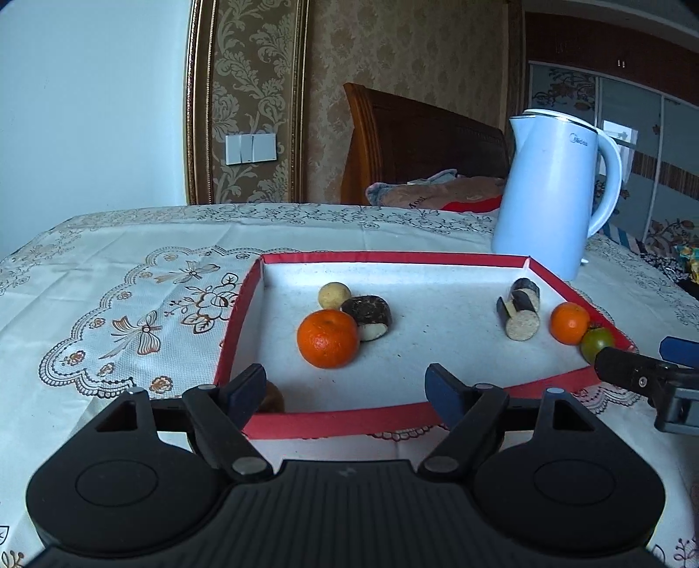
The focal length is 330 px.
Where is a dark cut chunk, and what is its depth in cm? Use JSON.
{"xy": [369, 317], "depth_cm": 24.9}
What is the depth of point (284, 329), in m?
0.263
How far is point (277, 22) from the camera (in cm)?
76.2
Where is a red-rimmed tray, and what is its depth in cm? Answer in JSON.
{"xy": [337, 422], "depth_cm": 15.9}
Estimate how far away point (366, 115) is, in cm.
112.8
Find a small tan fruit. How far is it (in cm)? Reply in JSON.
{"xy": [334, 295], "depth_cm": 27.3}
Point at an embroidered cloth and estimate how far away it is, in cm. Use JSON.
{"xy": [131, 306], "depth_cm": 27.8}
